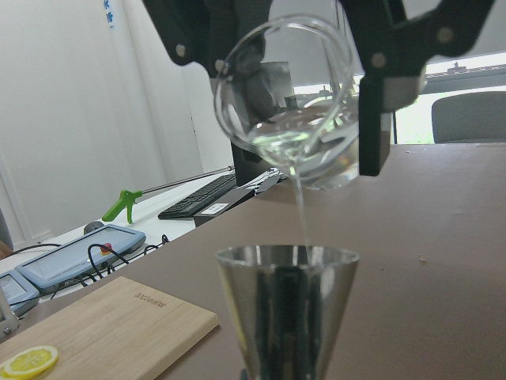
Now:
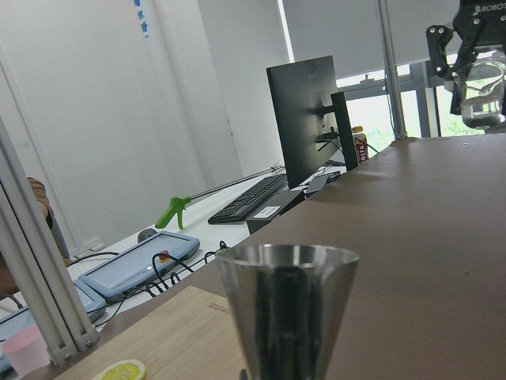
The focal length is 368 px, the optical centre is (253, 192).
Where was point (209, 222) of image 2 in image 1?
[159, 217]
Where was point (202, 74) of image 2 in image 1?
[167, 69]
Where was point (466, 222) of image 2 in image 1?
[392, 223]
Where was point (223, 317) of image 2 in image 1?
[146, 306]
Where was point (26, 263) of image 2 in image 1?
out of view
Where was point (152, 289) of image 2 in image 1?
[86, 280]
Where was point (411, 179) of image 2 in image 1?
[353, 182]
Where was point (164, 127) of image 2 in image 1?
[126, 120]
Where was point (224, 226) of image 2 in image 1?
[172, 221]
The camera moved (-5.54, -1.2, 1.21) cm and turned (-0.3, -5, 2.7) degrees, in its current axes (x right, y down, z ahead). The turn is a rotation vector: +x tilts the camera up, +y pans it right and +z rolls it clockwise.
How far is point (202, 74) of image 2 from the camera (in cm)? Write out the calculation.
Match in image 1: (167, 69)
Lens distortion: small
Without the rotation = (167, 69) rotated by (0.3, 5, -2.7) degrees = (195, 72)
Shift in x = 195 - 202 = -7 px, too small to triangulate
Estimated depth: about 242.9 cm
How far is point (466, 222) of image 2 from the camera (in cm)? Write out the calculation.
Match in image 1: (392, 223)
Lens distortion: small
Without the rotation = (392, 223) rotated by (0.3, 5, -2.7) degrees = (431, 215)
Shift in x = 431 - 466 = -35 px
Pixels from centre = 431 - 253 = 178 px
Depth = (focal length * move right - pixels from centre * move ahead) / shift = (368 * (-5.54) - 178 * 1.21) / (-35) = (-2038.72 - 215.38) / (-35) = -2254.1 / (-35) = 64.4 cm
